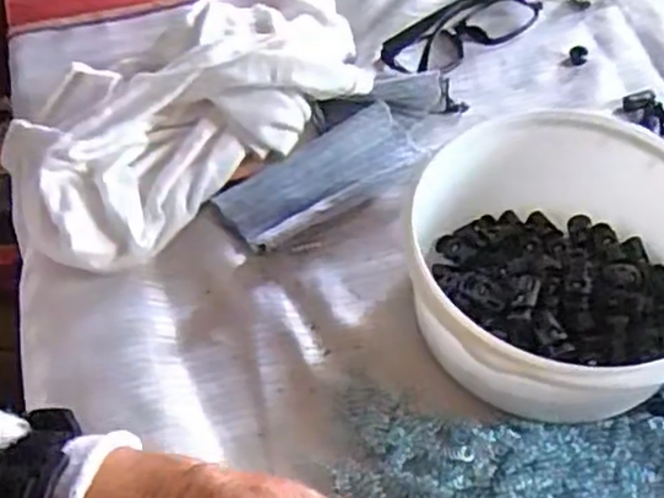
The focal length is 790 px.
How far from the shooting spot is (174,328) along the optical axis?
17.49 inches

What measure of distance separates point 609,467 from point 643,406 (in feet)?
0.127

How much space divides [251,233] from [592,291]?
0.198 metres

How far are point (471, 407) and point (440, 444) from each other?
0.026 m

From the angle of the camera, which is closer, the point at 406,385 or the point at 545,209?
the point at 406,385

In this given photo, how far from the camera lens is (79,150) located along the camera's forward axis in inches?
18.74

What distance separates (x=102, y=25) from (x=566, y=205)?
400mm

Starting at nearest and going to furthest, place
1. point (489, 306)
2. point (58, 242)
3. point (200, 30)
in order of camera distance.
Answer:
point (489, 306) → point (58, 242) → point (200, 30)

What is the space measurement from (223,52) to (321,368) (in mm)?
207

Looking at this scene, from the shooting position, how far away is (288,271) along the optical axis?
464 millimetres

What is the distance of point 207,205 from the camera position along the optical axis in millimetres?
487

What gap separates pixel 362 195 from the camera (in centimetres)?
49.0

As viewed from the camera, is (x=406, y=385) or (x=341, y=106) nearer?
(x=406, y=385)

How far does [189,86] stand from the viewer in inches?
19.38

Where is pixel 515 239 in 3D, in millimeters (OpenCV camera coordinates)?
(106, -5, 457)

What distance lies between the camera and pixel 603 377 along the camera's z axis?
337 mm

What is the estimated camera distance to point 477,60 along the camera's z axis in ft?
1.931

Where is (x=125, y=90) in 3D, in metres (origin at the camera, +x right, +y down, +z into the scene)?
(-0.132, -0.102, 0.512)

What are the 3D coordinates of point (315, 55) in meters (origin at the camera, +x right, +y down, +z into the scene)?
(-0.010, -0.121, 0.498)

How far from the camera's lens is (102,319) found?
0.445 m

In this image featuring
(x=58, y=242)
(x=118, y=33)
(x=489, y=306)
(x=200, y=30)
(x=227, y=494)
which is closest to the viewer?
(x=227, y=494)

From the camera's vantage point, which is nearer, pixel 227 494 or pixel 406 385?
pixel 227 494

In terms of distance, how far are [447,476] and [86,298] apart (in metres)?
0.226
